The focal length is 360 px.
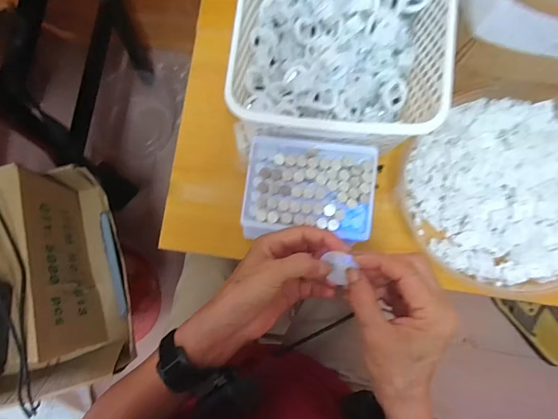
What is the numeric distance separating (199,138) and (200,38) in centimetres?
13.5

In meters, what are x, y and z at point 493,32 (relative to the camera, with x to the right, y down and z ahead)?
(0.198, -0.164, 0.395)

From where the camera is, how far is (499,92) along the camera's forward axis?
1.552 feet

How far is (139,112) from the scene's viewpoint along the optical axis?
103.0 cm

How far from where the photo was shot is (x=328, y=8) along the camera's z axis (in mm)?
453

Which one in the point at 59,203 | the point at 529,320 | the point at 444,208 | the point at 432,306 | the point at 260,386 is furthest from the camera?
the point at 529,320

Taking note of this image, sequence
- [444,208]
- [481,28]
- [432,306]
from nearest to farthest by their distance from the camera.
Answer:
1. [432,306]
2. [481,28]
3. [444,208]

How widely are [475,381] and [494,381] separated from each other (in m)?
0.040

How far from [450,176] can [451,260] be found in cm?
9.7

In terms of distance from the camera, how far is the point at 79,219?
57.9cm

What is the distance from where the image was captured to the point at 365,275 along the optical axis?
29.8 cm

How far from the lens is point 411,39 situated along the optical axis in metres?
0.458

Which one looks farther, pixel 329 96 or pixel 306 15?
pixel 306 15

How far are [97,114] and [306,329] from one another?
33.65 inches

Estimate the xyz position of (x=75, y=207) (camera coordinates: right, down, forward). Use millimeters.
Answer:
(-345, -4, 574)

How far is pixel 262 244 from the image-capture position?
317 mm

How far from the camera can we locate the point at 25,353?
40.1 cm

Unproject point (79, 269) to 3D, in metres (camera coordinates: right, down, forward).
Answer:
(-0.317, 0.094, 0.528)

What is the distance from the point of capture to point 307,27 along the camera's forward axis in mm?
458

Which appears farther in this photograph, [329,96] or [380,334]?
[329,96]

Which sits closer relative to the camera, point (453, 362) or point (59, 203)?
point (59, 203)

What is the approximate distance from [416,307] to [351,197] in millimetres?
144

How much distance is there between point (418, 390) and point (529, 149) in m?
0.323
